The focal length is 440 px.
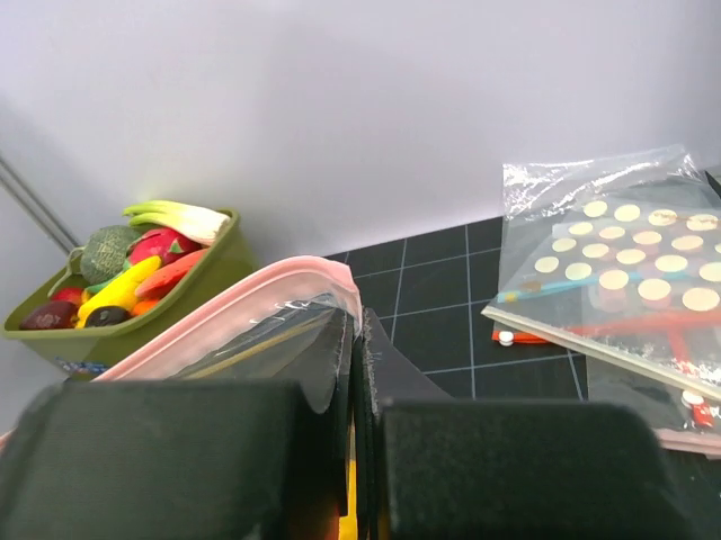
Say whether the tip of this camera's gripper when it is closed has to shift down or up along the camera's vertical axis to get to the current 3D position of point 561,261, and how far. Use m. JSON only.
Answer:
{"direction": "up", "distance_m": 0.028}

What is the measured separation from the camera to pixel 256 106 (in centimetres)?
68.9

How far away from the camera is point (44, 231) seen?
87.7cm

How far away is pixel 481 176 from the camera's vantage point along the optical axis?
0.705 meters

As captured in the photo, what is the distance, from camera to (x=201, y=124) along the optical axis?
28.40 inches

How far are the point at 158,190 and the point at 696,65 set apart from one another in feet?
2.820

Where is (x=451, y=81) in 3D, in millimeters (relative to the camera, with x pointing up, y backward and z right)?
(269, -626, 127)

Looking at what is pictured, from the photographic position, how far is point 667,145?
2.082ft

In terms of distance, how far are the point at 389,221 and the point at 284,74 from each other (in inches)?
11.43

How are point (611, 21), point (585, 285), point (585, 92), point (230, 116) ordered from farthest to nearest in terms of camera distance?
1. point (230, 116)
2. point (585, 92)
3. point (611, 21)
4. point (585, 285)

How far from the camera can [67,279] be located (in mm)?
765

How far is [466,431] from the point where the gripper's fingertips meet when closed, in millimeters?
117

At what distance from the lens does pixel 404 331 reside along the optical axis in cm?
59.1

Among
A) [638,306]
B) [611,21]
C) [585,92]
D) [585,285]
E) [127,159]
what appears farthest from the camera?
[127,159]

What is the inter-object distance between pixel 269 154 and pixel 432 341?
0.412 m

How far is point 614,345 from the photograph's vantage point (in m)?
0.442

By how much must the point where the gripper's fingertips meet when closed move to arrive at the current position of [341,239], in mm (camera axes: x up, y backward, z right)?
(74, -668, -35)

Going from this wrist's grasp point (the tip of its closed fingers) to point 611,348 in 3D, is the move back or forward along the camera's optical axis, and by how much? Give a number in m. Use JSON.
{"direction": "forward", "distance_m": 0.293}

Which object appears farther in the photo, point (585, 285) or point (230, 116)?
point (230, 116)

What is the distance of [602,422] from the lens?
0.033 metres

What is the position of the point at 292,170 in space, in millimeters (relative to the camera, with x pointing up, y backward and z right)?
(168, -748, -119)

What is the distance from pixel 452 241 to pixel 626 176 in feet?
0.871

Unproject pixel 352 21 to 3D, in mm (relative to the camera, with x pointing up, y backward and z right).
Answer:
(338, -597, -14)

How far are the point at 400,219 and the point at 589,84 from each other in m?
0.345

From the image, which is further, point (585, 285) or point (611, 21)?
point (611, 21)

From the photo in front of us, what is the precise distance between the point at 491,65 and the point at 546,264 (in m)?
0.286

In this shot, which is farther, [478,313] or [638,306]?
[478,313]
